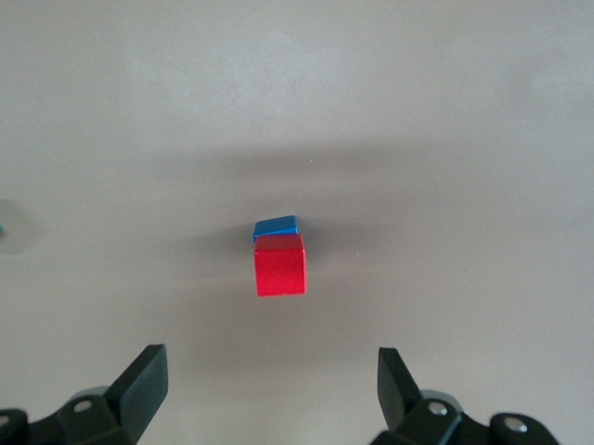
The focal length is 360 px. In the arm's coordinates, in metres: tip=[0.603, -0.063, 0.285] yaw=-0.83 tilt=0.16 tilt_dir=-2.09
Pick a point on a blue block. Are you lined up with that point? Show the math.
Blue block: pixel (277, 227)
Where the gripper would land: (276, 212)
Gap right in the picture ≈ 0.000 m
Gap up in the picture ≈ -0.009 m
Picture right, in the arm's axes = (cos(yaw), sin(yaw)) = (cos(-0.83), sin(-0.83)) = (0.675, -0.738)
Picture up, in the arm's axes = (-sin(yaw), cos(yaw)) = (0.738, 0.675)
Move = gap right × picture right + gap up × picture up = 0.000 × (0.675, -0.738) + (-0.009) × (0.738, 0.675) = (-0.007, -0.006) m
Target = tip + move = (0.603, -0.063) + (-0.007, -0.006) = (0.596, -0.069) m
Distance to move = √((-0.007)² + (-0.006)²) = 0.009 m
Lined up (within 0.02 m)? 0.009 < 0.02, so yes
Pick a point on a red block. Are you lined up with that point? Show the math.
Red block: pixel (278, 263)
Where the gripper would land: (276, 212)
Gap right in the picture ≈ 0.001 m
Gap up in the picture ≈ -0.028 m
Picture right, in the arm's axes = (cos(yaw), sin(yaw)) = (cos(-0.83), sin(-0.83)) = (0.675, -0.738)
Picture up, in the arm's axes = (-sin(yaw), cos(yaw)) = (0.738, 0.675)
Move = gap right × picture right + gap up × picture up = 0.001 × (0.675, -0.738) + (-0.028) × (0.738, 0.675) = (-0.020, -0.020) m
Target = tip + move = (0.603, -0.063) + (-0.020, -0.020) = (0.583, -0.083) m
Distance to move = √((-0.020)² + (-0.020)²) = 0.028 m
Lined up (within 0.02 m)? 0.028 ≥ 0.02, so no
